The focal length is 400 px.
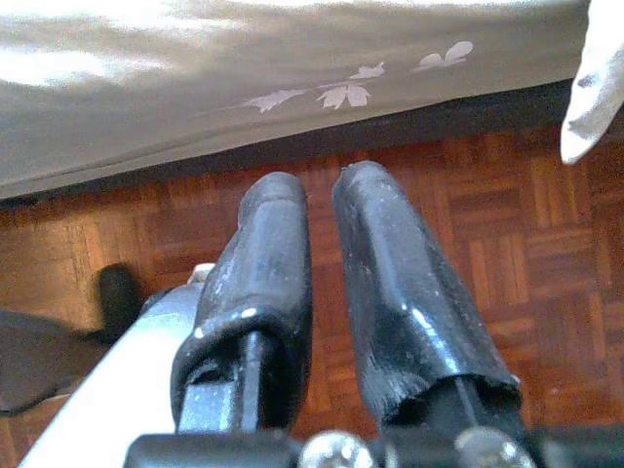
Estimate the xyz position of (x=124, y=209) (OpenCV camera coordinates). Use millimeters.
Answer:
(-319, -38, 670)

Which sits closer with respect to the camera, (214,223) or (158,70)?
(158,70)

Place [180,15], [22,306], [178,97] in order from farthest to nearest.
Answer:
[22,306]
[178,97]
[180,15]

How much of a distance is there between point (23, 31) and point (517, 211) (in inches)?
29.67

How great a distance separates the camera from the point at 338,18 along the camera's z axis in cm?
24.4

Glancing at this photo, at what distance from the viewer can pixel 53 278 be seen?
2.222 feet

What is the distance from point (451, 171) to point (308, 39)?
1.719ft

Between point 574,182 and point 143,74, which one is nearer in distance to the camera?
point 143,74

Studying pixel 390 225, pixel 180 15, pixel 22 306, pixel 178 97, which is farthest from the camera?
pixel 22 306

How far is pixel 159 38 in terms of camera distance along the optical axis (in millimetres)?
237

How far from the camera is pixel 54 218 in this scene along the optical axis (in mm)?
668

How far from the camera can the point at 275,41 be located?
0.254 m

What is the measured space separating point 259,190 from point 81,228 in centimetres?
70.6

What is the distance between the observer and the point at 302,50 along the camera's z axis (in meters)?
0.267

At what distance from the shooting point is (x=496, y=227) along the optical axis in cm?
72.6

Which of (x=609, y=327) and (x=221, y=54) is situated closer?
(x=221, y=54)

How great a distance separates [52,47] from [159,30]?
6.6cm

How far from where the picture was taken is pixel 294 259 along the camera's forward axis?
63mm

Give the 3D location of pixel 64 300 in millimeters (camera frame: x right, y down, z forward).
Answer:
(-429, 123, 681)

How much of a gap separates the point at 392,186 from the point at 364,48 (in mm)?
233

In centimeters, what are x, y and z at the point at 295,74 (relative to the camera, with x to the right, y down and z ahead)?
(-1.0, -11.9, 29.5)

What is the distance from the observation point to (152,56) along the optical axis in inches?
9.72

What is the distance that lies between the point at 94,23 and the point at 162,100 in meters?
0.068
